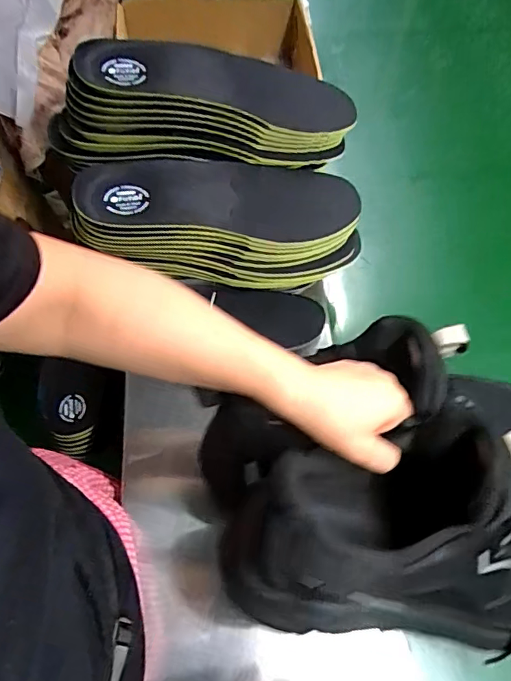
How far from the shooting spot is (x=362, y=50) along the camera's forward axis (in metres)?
0.979

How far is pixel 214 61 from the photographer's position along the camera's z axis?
53.1 centimetres

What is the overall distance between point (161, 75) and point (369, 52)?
0.607 metres

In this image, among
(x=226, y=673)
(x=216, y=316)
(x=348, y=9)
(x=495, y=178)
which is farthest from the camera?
(x=348, y=9)

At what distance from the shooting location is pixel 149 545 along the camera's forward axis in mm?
674

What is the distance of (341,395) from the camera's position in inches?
13.96

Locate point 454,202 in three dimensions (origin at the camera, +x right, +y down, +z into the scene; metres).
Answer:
(0.291, -0.203, 0.742)

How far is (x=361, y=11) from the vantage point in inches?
36.69

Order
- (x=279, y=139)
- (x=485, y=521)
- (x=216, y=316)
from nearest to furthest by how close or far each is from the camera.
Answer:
1. (x=485, y=521)
2. (x=216, y=316)
3. (x=279, y=139)

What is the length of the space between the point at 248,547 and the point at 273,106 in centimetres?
43.1

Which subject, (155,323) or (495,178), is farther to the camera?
(495,178)

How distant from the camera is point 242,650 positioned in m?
0.611

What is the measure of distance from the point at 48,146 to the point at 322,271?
75.3 cm

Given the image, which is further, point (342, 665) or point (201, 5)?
point (201, 5)

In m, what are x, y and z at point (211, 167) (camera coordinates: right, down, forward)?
(-0.045, -0.178, 0.522)

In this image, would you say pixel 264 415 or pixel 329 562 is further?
pixel 264 415

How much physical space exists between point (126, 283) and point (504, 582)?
0.331 meters

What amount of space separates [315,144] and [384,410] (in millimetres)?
333

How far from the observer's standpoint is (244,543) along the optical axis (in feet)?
1.110

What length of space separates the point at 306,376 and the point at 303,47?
23.26 inches

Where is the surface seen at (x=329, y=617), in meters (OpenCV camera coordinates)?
(0.052, 0.194, 0.355)

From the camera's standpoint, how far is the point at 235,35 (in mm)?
743

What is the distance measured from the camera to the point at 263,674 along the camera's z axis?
59.6cm
